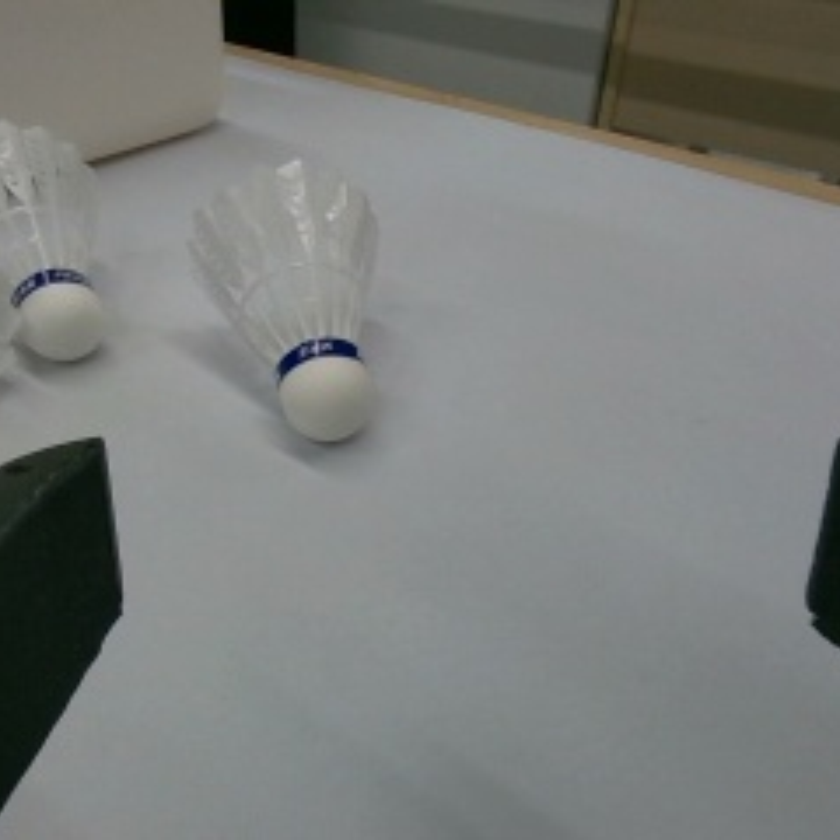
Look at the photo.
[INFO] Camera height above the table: 13.9 centimeters
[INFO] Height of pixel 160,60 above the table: 4.5 centimeters
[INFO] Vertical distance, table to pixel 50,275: 2.6 centimeters
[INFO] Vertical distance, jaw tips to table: 6.5 centimeters
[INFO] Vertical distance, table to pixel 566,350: 0.0 centimeters
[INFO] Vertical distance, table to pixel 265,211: 4.9 centimeters
